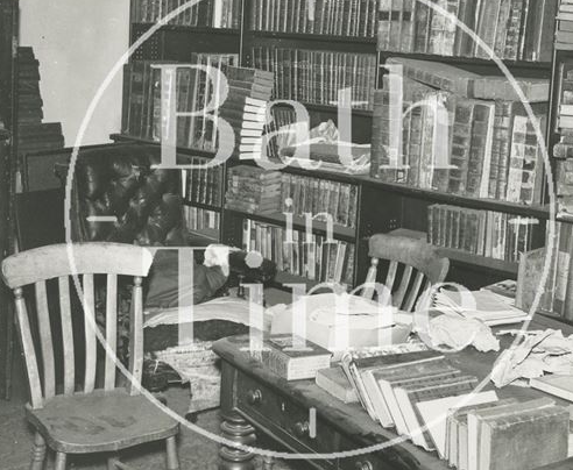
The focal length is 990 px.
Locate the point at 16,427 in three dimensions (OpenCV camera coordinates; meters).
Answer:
(-1.05, 0.75, 3.86)

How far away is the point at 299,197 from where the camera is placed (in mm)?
4516

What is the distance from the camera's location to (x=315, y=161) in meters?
4.41

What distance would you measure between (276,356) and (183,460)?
148cm

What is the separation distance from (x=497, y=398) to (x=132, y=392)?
48.9 inches

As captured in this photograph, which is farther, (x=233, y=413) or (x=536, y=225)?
(x=536, y=225)

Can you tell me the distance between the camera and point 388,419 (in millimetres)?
1974

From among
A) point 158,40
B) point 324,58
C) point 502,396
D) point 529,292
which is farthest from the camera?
point 158,40

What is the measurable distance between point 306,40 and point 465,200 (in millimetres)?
1424

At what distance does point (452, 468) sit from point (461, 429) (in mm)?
85

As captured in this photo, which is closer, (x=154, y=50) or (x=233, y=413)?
(x=233, y=413)

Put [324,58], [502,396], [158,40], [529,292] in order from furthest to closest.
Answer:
1. [158,40]
2. [324,58]
3. [529,292]
4. [502,396]

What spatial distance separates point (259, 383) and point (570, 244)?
5.32ft

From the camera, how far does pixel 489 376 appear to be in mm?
2265

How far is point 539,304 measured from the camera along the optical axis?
3603 millimetres

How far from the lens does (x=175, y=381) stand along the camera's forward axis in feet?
11.9

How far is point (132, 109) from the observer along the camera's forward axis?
5083 mm

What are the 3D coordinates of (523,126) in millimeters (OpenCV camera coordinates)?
(874, -401, 3623)

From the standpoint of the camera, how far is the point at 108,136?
5.29m

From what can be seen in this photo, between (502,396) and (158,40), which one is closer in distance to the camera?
(502,396)

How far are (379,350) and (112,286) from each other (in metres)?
1.02

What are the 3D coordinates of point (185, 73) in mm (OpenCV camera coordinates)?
(-489, -783, 4807)

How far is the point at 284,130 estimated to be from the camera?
458 centimetres
